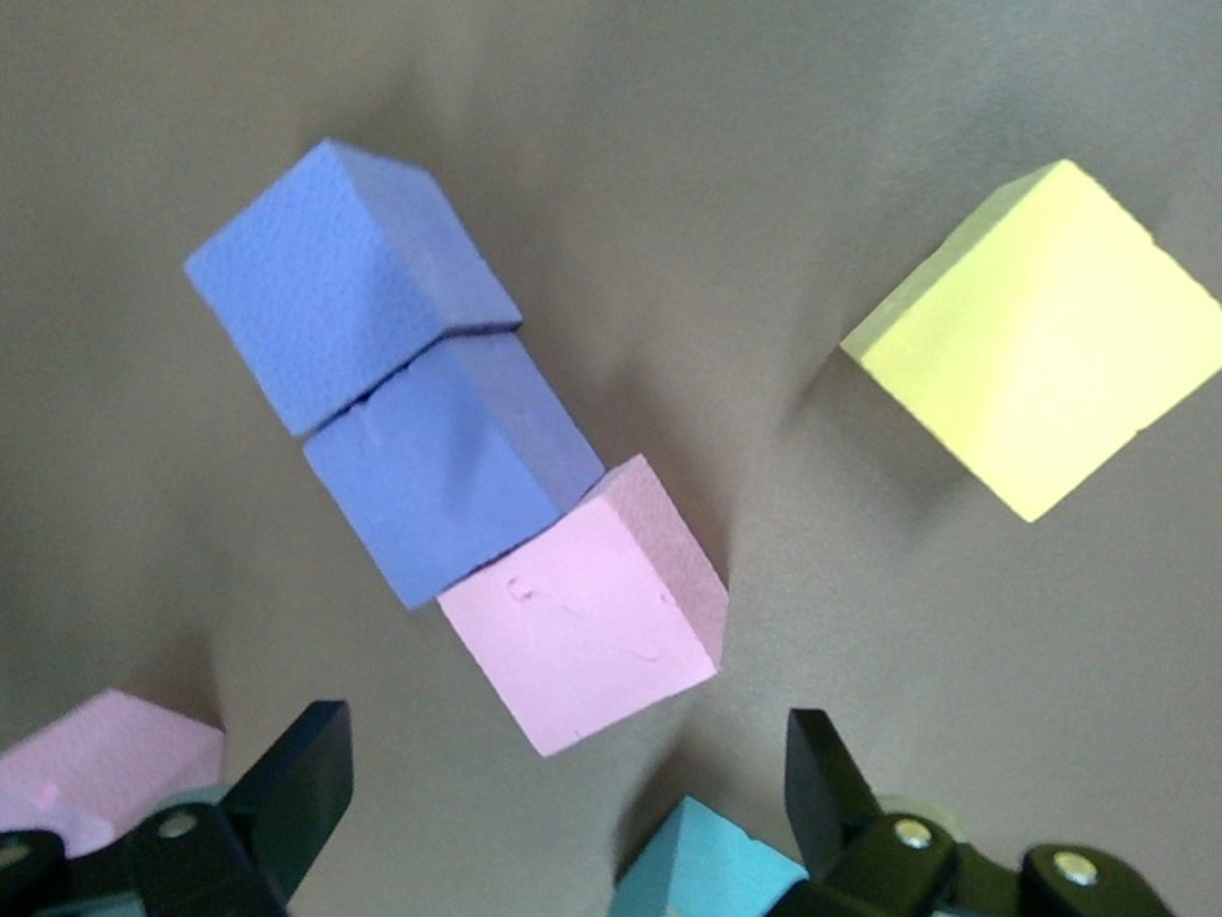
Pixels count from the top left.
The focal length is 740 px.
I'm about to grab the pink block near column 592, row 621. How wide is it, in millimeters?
80
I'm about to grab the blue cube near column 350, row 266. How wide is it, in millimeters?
83
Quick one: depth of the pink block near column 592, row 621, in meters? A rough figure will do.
0.21
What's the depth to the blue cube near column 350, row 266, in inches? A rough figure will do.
8
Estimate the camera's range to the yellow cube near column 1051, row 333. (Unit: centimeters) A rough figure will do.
17
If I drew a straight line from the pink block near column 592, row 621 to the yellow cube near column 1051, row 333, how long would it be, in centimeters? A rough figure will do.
14
